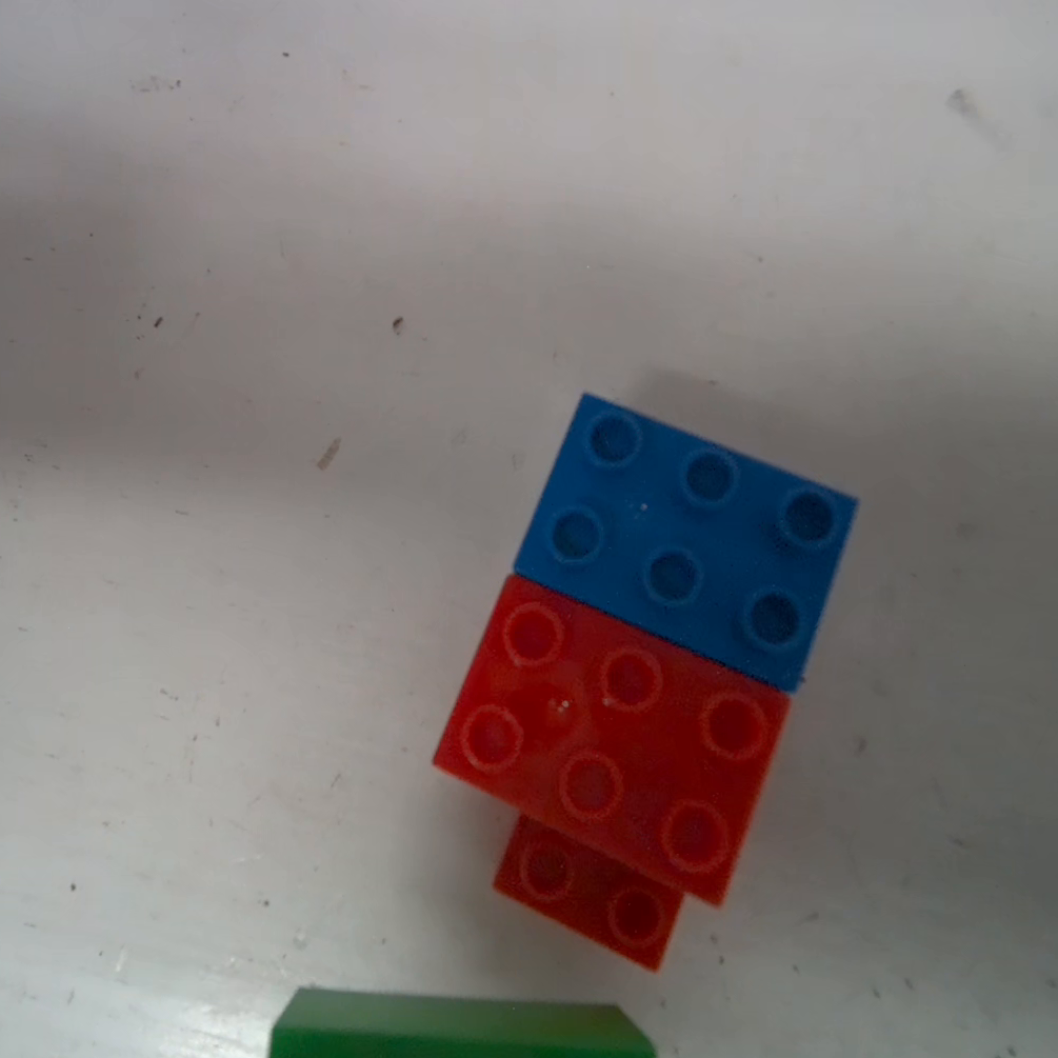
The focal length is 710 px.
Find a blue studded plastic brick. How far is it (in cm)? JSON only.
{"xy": [691, 539], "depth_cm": 11.0}
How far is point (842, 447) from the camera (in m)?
0.136
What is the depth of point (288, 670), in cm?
14.4
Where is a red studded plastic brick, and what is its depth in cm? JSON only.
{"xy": [614, 732], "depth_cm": 10.8}
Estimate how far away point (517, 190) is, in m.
0.144
